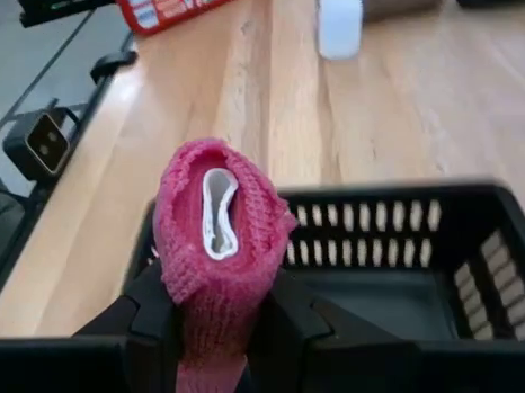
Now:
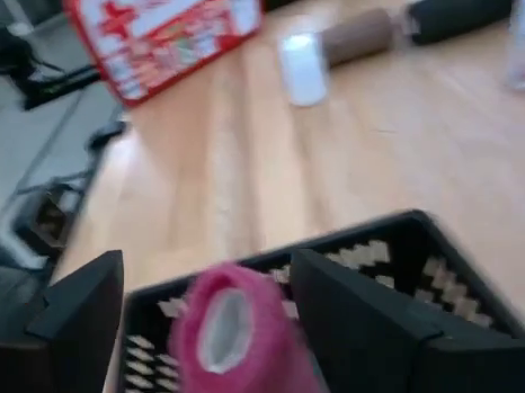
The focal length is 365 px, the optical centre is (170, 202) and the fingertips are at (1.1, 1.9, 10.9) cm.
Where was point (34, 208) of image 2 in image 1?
[30, 129]
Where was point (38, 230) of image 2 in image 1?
[35, 152]
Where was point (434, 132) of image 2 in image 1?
[469, 104]
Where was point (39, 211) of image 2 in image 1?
[36, 133]
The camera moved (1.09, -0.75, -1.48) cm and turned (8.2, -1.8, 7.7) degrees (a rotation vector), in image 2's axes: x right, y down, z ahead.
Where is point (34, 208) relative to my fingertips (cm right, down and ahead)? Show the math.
In image 1: (30, 129)
Lens distortion: small
With the camera's turn undone = (30, 129) rotated by (-8.2, 1.8, -7.7) degrees = (40, 201)
Disparity in y = 201 - 208 = -7 px, too small to triangulate
Depth: about 32.9 cm
Right of the camera = (x - centre x) * depth / focal length = (34 - 170) * 32.9 / 365 = -12.3 cm
Down from the camera = (y - centre y) * depth / focal length = (208 - 202) * 32.9 / 365 = 0.5 cm
From the fingertips = (right, down, depth) - fingertips = (-12.3, 0.5, 32.9) - (1.1, 1.9, 10.9) = (-13.4, -1.4, 22.0) cm
Would closing now pinch that exact spot? no
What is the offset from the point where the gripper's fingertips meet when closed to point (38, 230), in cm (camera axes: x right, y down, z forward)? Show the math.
In image 1: (35, 152)
Lens distortion: small
With the camera's turn undone = (35, 152) rotated by (-8.2, 1.8, -7.7) degrees = (47, 222)
Disparity in x = 47 - 38 = 9 px, too small to triangulate
Depth: about 32.8 cm
Right of the camera = (x - centre x) * depth / focal length = (38 - 170) * 32.8 / 365 = -11.9 cm
Down from the camera = (y - centre y) * depth / focal length = (230 - 202) * 32.8 / 365 = 2.5 cm
From the fingertips = (right, down, depth) - fingertips = (-11.9, 2.5, 32.8) - (1.1, 1.9, 10.9) = (-13.0, 0.6, 21.9) cm
Would closing now pinch that exact spot? no
